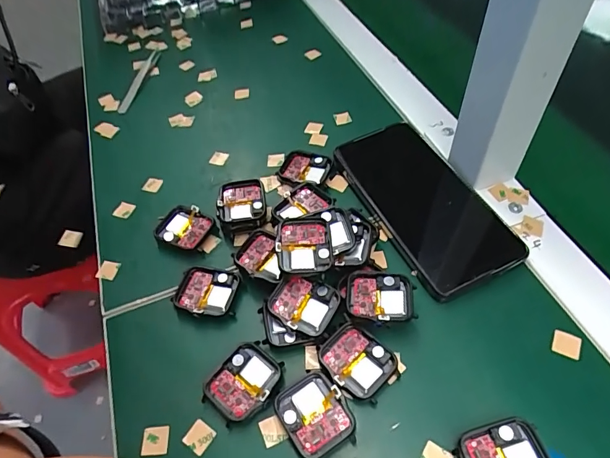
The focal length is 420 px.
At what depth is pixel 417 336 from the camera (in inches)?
11.05

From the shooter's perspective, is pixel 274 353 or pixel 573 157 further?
pixel 573 157

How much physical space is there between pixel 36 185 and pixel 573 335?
63.9 centimetres

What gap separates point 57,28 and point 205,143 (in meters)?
0.384

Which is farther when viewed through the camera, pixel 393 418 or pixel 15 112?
pixel 15 112

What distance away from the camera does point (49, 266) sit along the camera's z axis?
0.653 meters

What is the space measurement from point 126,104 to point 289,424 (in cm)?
38.2

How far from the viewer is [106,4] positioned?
0.564 meters

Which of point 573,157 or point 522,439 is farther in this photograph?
point 573,157

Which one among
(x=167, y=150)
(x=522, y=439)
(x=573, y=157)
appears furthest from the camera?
(x=167, y=150)

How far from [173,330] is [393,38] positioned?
1.841ft

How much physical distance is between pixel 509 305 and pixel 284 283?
0.153 metres

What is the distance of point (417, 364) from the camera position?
27.0cm

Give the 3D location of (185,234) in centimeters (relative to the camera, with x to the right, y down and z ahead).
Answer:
(-9.5, 0.4, 33.6)

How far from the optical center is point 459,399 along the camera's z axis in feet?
0.824

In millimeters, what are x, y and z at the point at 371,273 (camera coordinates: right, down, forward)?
(46, 30, 291)

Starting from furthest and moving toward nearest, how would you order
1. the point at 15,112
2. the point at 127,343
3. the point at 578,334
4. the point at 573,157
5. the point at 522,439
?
the point at 15,112, the point at 573,157, the point at 127,343, the point at 578,334, the point at 522,439

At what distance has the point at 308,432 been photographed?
0.800ft

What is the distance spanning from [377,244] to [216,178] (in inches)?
6.33

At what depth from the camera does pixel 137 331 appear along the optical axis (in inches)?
12.15

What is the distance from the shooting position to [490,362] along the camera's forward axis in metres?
0.264

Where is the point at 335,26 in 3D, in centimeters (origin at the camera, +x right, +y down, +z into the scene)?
(4.2, -27.8, 58.0)

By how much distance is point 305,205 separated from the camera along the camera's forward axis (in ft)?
1.102
